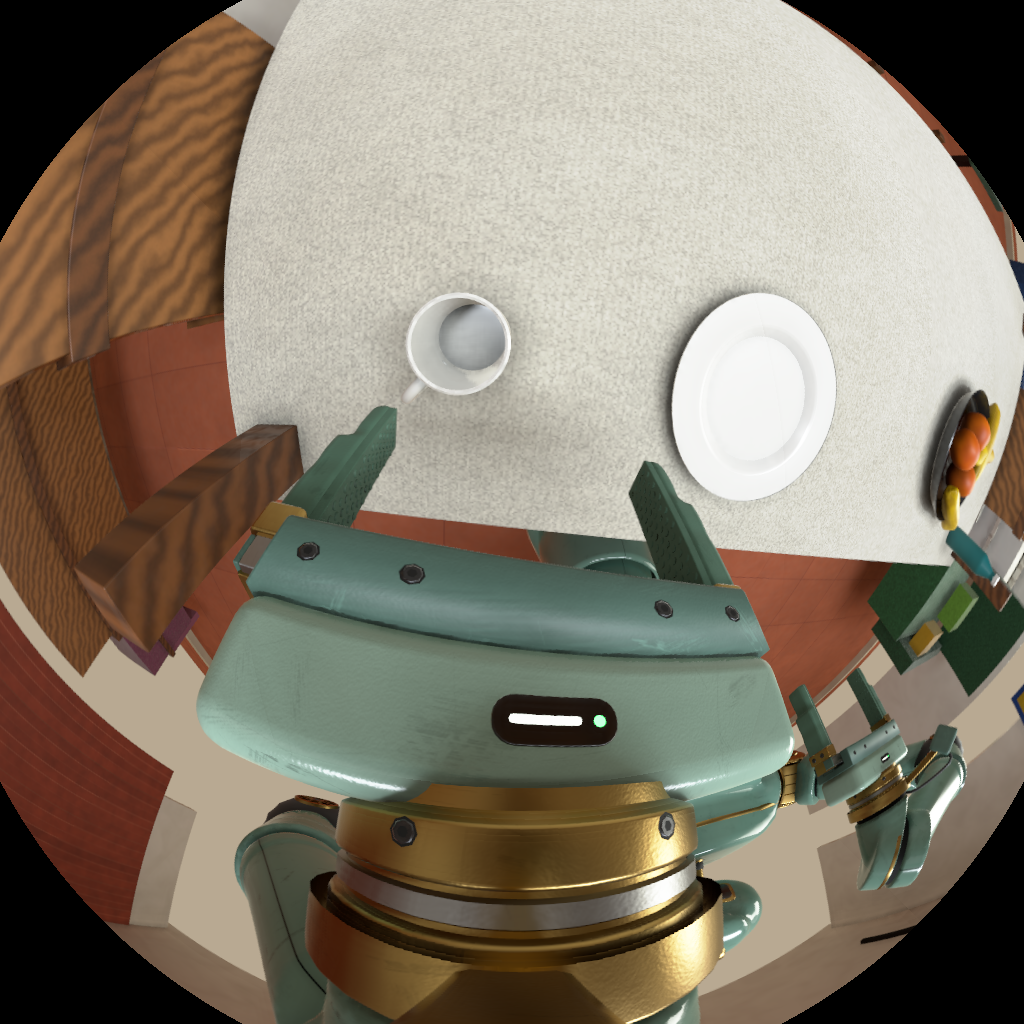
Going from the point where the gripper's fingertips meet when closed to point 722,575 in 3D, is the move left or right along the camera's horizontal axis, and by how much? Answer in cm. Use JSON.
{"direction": "right", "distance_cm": 6.4}

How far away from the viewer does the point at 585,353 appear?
323 mm

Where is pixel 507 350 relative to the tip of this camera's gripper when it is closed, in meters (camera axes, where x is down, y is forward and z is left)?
(-0.092, 0.087, 0.007)

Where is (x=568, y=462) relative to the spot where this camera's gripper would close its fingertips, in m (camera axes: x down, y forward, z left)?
(-0.029, 0.238, -0.060)

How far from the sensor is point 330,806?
7.13 inches

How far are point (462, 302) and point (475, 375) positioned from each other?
0.070 metres

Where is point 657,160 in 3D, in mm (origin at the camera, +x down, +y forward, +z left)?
(-355, 200, -147)

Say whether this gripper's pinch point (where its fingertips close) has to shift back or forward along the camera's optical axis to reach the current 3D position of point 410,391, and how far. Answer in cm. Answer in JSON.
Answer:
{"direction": "forward", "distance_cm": 11.6}

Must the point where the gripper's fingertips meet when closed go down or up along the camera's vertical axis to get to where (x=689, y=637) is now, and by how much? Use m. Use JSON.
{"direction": "down", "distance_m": 0.052}

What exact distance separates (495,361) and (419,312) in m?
0.115

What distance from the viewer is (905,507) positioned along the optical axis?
0.396 m

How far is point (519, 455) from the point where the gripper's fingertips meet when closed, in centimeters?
23.8

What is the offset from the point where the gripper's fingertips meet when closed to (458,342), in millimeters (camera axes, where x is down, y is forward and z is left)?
(-141, 164, 57)

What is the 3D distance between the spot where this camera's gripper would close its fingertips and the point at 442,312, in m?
0.204

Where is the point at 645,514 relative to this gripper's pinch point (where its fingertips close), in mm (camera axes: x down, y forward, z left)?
(28, -9, -53)

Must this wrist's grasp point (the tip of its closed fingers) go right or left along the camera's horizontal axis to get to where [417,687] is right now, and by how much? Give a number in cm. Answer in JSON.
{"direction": "left", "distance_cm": 1.7}

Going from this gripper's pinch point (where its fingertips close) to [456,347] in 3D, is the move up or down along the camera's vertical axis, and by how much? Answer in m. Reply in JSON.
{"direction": "up", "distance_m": 0.137}

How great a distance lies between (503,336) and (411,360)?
0.112 m

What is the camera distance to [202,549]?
0.222 meters

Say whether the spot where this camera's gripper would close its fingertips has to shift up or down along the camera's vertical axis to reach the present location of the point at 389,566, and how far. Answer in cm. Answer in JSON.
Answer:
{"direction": "down", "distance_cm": 3.6}
